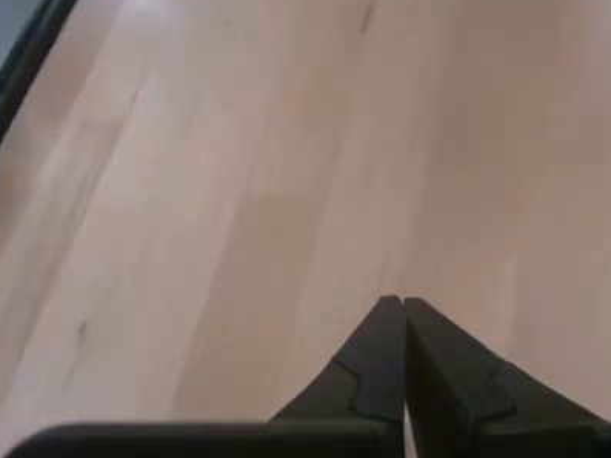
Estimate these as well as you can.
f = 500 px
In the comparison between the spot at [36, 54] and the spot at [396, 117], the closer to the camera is the spot at [396, 117].
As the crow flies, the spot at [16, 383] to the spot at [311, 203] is 6.9 inches.
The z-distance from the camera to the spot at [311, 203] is 9.9 inches.
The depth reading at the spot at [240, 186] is 10.7 inches.
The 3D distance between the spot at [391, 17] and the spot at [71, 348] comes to 9.8 inches.
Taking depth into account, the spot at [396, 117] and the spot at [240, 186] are 3.5 inches apart.
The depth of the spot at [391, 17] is 11.3 inches.
